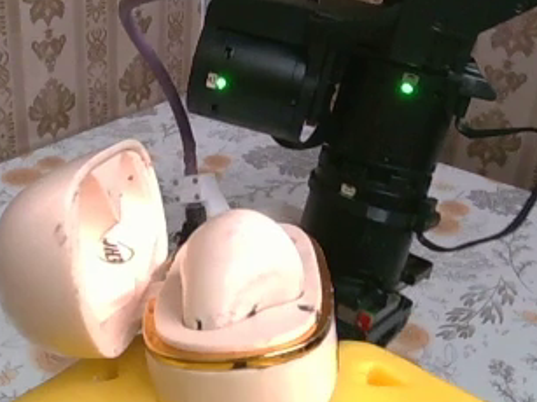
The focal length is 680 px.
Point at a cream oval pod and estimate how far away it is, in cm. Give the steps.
Pixel: (238, 327)
Edges: (153, 381), (334, 381)
Apparent size = 334 - 153 = 181 px
True size ≈ 1.9 cm
Distance = focal length × true size / apparent size = 680 × 1.9 / 181 = 7.1 cm
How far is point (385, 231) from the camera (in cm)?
32.1
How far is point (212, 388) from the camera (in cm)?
6.8
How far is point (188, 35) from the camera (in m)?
0.96
